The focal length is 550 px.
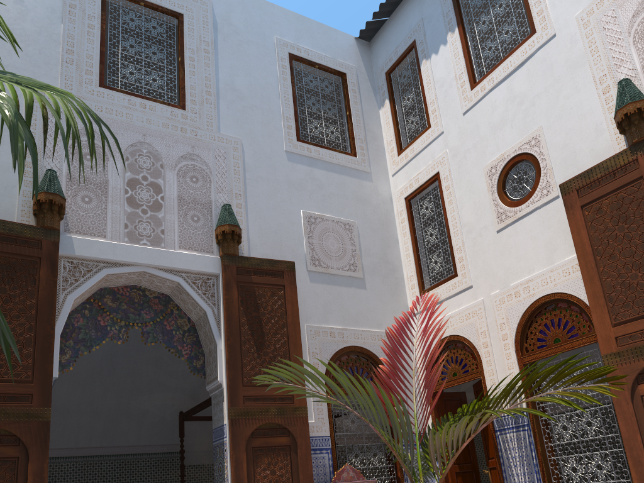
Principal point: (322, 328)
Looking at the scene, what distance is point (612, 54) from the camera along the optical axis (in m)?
3.40

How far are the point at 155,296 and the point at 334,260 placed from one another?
4.92ft

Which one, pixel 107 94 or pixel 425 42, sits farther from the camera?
pixel 425 42

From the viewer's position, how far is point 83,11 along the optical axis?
4.14m

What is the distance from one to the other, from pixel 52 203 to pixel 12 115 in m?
1.48

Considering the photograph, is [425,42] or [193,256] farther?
[425,42]

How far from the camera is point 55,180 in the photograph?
3551 millimetres

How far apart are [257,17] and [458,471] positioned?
14.4 feet

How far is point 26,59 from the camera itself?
12.5 feet

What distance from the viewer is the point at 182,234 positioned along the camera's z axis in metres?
3.99

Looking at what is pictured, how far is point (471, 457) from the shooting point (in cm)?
453

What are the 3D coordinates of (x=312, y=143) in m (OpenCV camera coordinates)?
(-0.09, -1.66, 4.94)

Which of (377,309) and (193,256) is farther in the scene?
(377,309)

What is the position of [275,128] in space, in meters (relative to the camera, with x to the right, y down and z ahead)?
(-0.40, -1.73, 4.77)

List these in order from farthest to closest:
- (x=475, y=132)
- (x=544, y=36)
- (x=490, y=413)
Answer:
(x=475, y=132)
(x=544, y=36)
(x=490, y=413)

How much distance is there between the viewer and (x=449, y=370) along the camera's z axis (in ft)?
14.6

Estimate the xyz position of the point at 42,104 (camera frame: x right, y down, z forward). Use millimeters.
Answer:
(-1427, -1145, 2811)

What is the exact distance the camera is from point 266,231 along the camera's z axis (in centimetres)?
439

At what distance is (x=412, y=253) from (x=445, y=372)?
3.72ft

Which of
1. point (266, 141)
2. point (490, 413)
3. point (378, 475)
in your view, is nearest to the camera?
point (490, 413)

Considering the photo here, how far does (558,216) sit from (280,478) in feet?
8.38

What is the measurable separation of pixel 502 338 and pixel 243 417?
1.93 meters

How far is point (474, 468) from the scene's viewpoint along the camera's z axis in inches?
177
